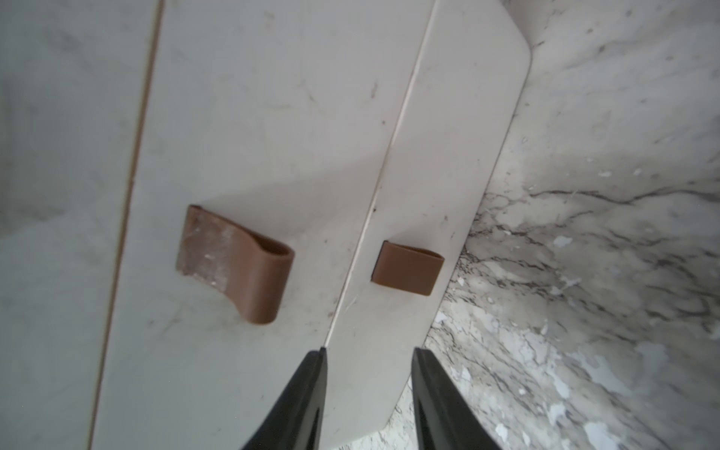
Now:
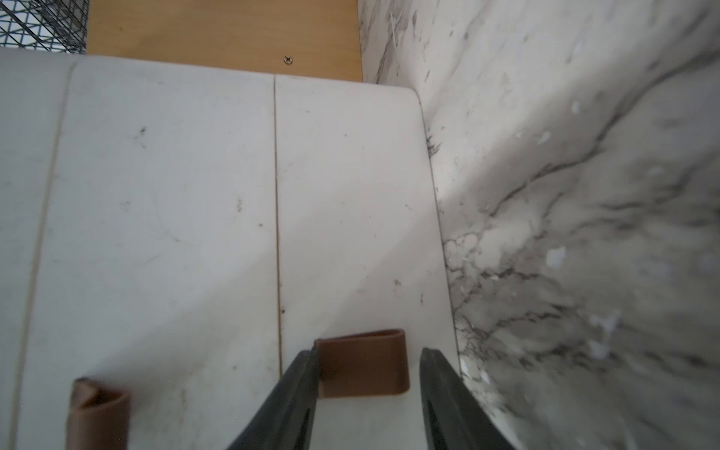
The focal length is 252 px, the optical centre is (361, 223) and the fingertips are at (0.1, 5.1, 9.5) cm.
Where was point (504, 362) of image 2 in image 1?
[484, 278]
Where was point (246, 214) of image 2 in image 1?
[376, 104]
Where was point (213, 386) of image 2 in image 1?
[306, 249]
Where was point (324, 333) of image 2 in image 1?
[391, 237]
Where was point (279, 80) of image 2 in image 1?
out of view
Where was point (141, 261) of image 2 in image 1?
[272, 104]
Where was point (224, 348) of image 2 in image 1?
[323, 223]
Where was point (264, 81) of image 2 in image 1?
out of view
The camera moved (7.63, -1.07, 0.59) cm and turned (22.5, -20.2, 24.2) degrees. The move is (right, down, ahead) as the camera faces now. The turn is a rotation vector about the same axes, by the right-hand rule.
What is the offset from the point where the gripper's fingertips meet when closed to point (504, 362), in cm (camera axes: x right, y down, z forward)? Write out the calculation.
Match in image 1: (484, 278)
Lens distortion: small
Corrected for the turn = (484, 278) rotated by (-22.5, 20.2, -24.2) degrees = (707, 321)
Shift in x = 707 - 504 = 203 px
Pixels from centre = 707 - 361 = 346 px
Depth = (focal length * move right - pixels from centre * move ahead) / shift = (252 * 7.63 - 346 * 0.59) / 203 = (1922.76 - 204.14) / 203 = 1718.62 / 203 = 8.5 cm
Right of the camera: about 4.8 cm
Down from the camera: about 4.4 cm
Offset = (right, down, depth) - fingertips = (4.8, 4.4, 8.5) - (0.1, 5.1, 9.5) = (4.7, -0.7, -1.0) cm
Between the fingers? maybe
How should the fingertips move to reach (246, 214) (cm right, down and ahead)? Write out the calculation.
Match in image 1: (376, 104)
Lens distortion: small
Corrected for the turn = (376, 104) rotated by (-22.5, 20.2, -24.2) degrees = (433, 192)
Shift in x = 433 - 246 = 187 px
Pixels from centre = 433 - 361 = 72 px
Depth = (focal length * move right - pixels from centre * move ahead) / shift = (252 * 7.63 - 72 * 0.59) / 187 = (1922.76 - 42.48) / 187 = 1880.28 / 187 = 10.1 cm
Right of the camera = (x - centre x) * depth / focal length = (246 - 361) * 10.1 / 252 = -4.6 cm
Down from the camera = (y - centre y) * depth / focal length = (214 - 223) * 10.1 / 252 = -0.4 cm
Offset = (right, down, depth) - fingertips = (-4.6, -0.4, 10.1) - (0.1, 5.1, 9.5) = (-4.7, -5.5, 0.6) cm
Between the fingers? no
